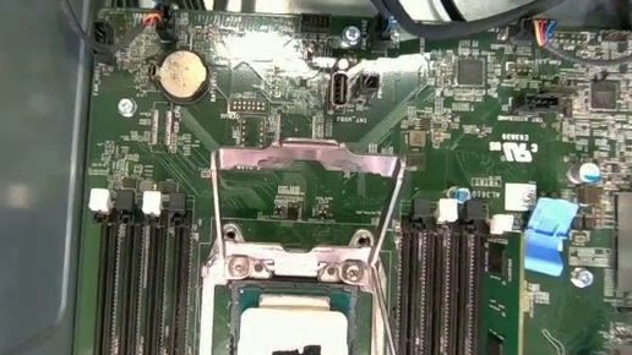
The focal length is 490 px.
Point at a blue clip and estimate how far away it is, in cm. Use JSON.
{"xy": [551, 218], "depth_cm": 19.8}
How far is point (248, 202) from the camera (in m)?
0.204
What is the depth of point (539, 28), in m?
0.191
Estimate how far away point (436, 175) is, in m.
0.205
